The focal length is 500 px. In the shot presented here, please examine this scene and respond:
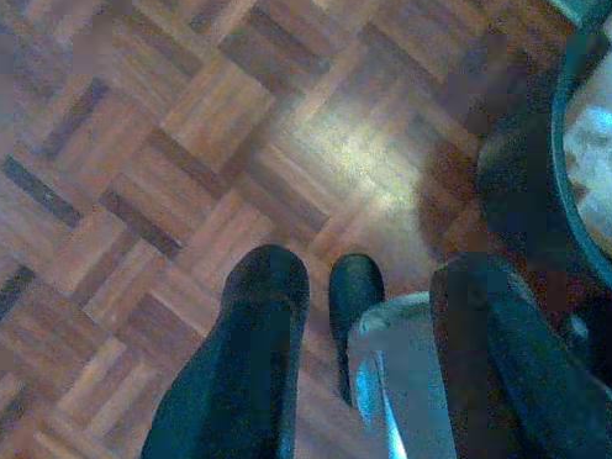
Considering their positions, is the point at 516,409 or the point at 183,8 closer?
the point at 516,409

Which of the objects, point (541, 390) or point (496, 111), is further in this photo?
point (496, 111)

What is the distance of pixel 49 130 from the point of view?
62.5 centimetres

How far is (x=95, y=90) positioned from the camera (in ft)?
2.042

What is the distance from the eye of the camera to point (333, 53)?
0.615 meters

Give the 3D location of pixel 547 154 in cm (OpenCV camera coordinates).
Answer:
(17.0, -5.3, 34.4)

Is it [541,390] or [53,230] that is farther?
[53,230]

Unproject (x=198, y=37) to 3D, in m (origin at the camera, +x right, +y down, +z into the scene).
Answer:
(-0.131, -0.232, 0.618)

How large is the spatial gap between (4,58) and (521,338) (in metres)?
0.720

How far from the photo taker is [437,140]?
615mm

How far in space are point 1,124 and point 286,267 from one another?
66.3 centimetres

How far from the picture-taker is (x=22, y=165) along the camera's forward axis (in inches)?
24.71

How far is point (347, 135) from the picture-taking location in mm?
617

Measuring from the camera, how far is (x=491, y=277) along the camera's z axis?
0.267 feet

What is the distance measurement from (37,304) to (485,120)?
60.4cm

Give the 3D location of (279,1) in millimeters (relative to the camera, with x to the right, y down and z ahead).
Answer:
(-32, -276, 615)

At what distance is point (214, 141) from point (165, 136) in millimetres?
59

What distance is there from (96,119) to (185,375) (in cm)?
62.5

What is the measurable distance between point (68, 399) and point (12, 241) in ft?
0.687

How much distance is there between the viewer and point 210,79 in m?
0.618

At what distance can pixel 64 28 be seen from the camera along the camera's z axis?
0.622m
